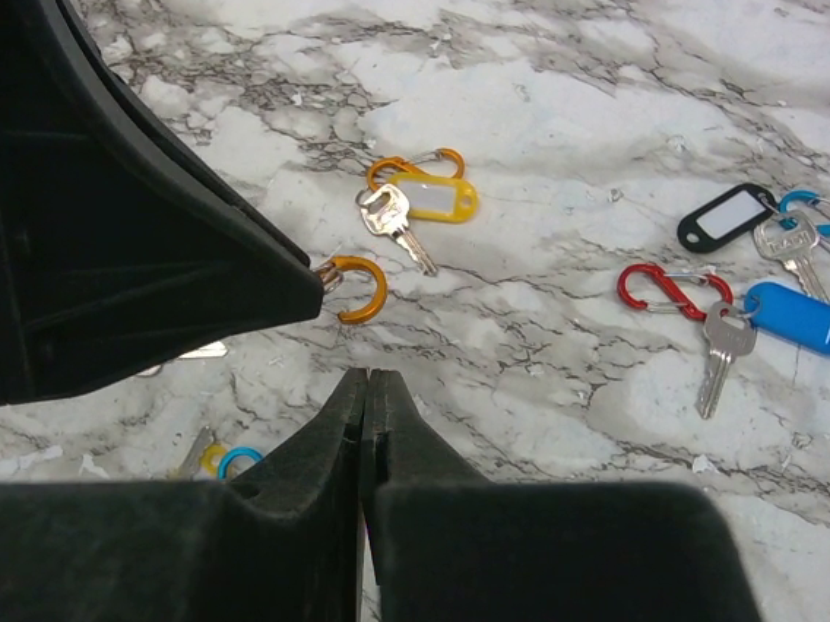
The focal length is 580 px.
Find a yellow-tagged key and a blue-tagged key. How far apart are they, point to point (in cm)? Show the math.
Yellow-tagged key: pixel (421, 189), depth ≈ 29.3 cm
Blue-tagged key: pixel (801, 320), depth ≈ 25.0 cm
Gap across the image ≈ 17.8 cm
Depth gap = 29.3 - 25.0 = 4.3 cm
Distance = sqrt(gap across the image^2 + depth gap^2) = sqrt(17.8^2 + 4.3^2) = 18.3 cm
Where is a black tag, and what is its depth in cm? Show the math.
Location: (747, 205)
Edges: (681, 244), (769, 192)
Size in the image = sqrt((769 - 681)^2 + (244 - 192)^2) = 102 px
Actual size ≈ 5.0 cm
Depth = focal length * actual size / size in the image = 580 * 5.0 / 102 = 28.4 cm
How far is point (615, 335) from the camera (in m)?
0.27
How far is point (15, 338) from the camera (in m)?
0.11
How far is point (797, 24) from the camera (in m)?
0.31
